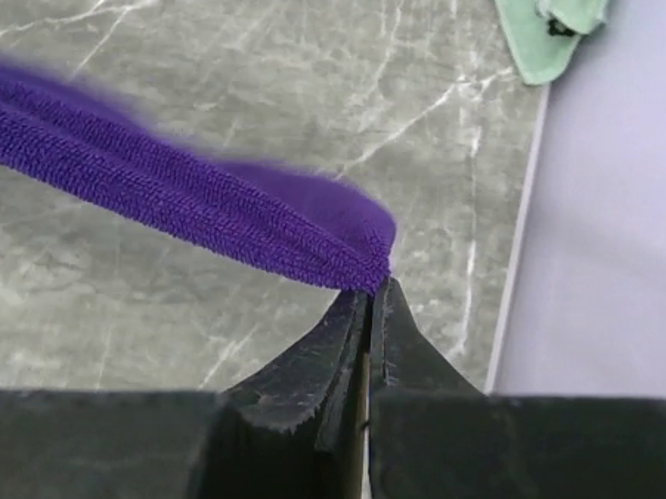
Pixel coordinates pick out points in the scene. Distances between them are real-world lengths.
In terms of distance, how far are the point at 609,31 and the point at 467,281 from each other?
274 mm

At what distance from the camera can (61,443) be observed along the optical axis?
0.034 m

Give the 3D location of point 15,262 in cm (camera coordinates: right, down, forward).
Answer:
(-23.2, 0.9, 45.0)

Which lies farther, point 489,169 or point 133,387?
point 489,169

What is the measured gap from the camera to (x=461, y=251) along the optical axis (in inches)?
20.63

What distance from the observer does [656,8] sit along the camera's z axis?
450 mm

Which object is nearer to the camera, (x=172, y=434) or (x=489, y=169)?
(x=172, y=434)

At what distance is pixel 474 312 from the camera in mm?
522

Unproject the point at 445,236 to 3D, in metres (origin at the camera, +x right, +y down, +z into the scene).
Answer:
(0.102, -0.012, 0.522)

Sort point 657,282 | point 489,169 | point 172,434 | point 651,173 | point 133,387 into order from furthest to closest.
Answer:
point 489,169 > point 133,387 > point 651,173 > point 657,282 > point 172,434

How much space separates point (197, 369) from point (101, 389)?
0.069 meters

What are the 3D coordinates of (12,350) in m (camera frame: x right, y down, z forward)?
(-0.230, 0.072, 0.446)

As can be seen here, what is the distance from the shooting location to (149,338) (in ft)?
1.525

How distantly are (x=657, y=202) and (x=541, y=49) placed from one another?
0.771 feet

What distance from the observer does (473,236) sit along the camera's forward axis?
20.77 inches

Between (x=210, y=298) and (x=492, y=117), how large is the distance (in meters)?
0.307

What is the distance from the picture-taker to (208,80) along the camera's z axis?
489 mm

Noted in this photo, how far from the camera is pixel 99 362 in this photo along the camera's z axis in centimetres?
45.7

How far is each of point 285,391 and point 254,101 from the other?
1.460 feet

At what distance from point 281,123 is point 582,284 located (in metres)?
0.286

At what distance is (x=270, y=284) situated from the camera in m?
0.487

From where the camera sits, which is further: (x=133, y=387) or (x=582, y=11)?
(x=582, y=11)

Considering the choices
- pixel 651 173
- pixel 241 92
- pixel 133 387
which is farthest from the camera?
pixel 241 92
